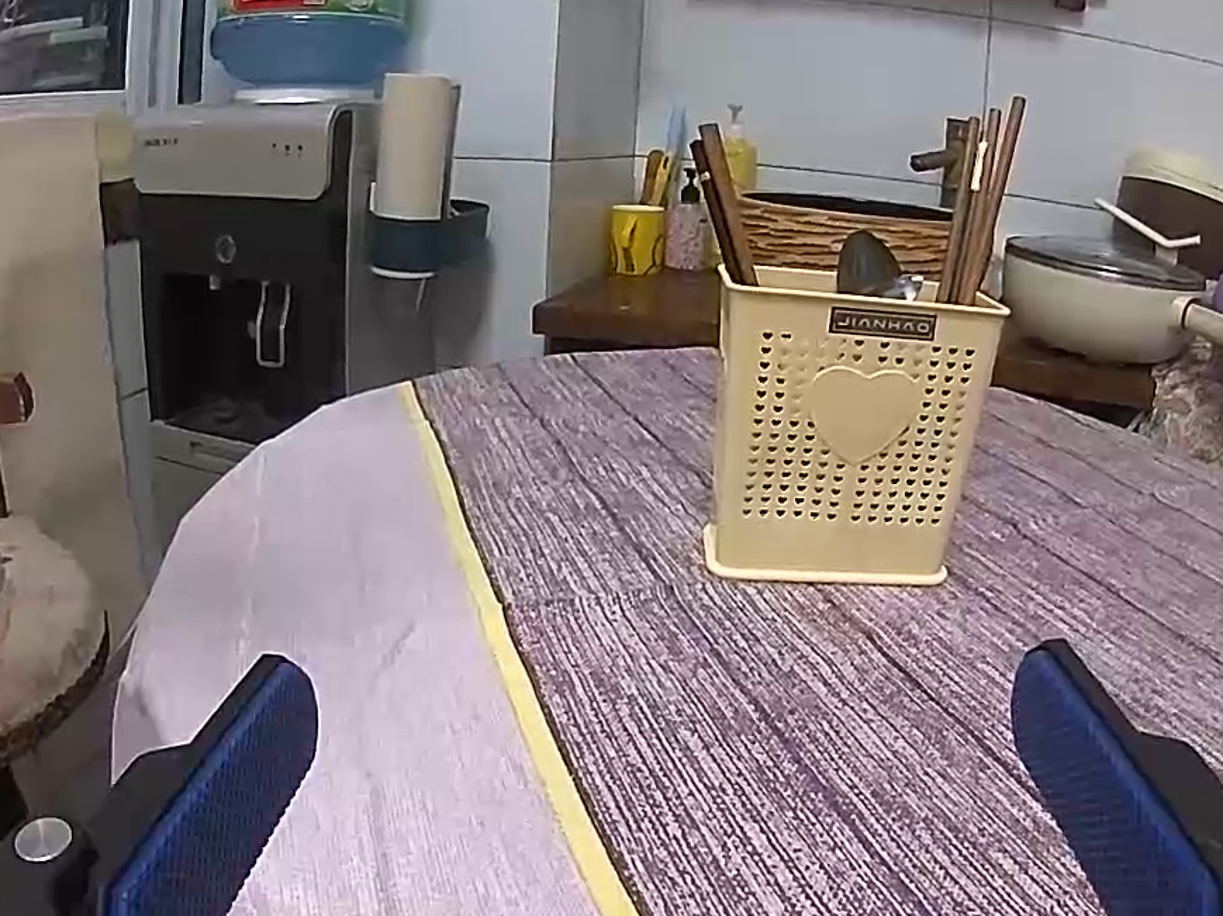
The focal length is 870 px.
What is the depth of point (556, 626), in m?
0.387
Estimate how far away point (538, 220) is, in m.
1.117
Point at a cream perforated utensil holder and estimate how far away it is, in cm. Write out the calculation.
Pixel: (850, 405)
Opposite edges: (716, 418), (975, 437)
Apparent size = √((975 - 716)² + (437 - 418)²) = 260 px
True size ≈ 13.3 cm
Distance = focal length · true size / apparent size = 870 · 13.3 / 260 = 44.5 cm
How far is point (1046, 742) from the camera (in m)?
0.096
